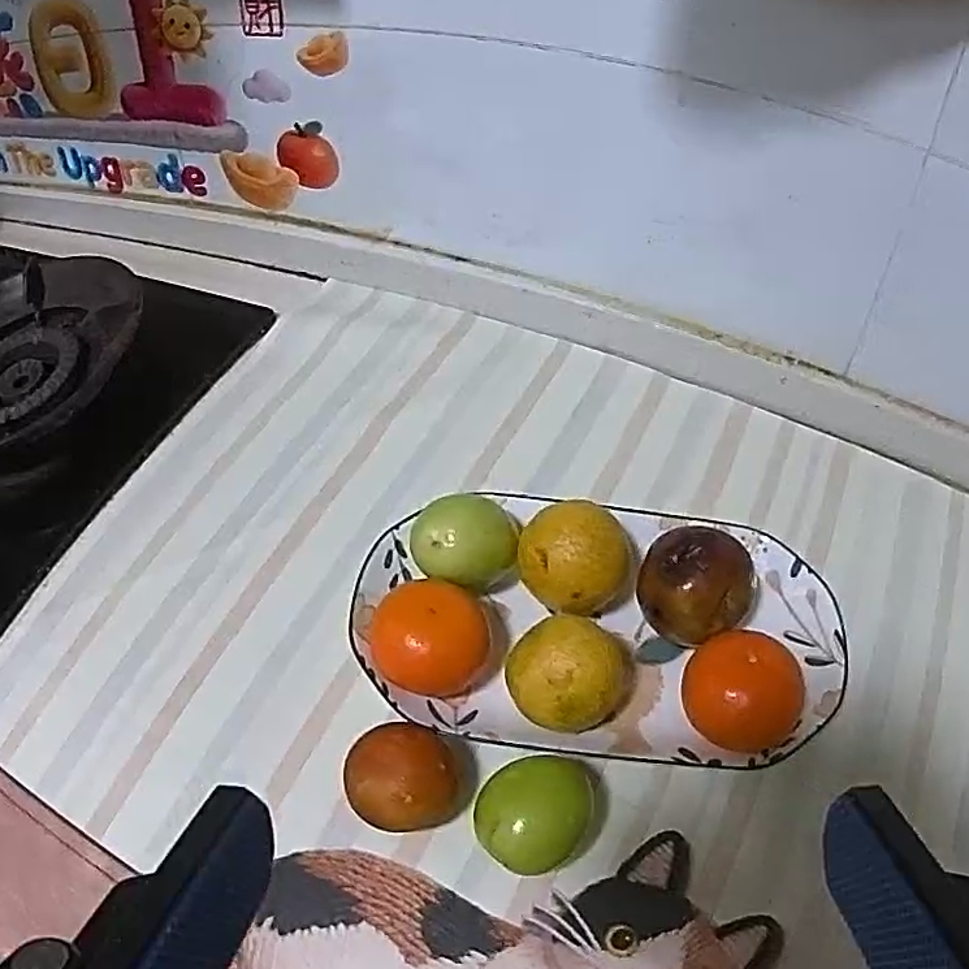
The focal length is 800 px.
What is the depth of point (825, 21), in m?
0.347
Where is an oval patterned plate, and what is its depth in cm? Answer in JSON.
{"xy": [813, 600], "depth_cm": 45.8}
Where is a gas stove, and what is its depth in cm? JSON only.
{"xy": [7, 390], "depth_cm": 53.8}
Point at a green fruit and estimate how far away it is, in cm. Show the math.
Pixel: (533, 812)
Edge pixels: (474, 815), (592, 815)
Span in pixels = 592 - 474 = 118 px
Physical span ~ 5.6 cm
Depth = focal length * physical span / span in pixels = 800 * 5.6 / 118 = 38.0 cm
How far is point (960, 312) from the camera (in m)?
0.457
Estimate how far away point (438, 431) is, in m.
0.549
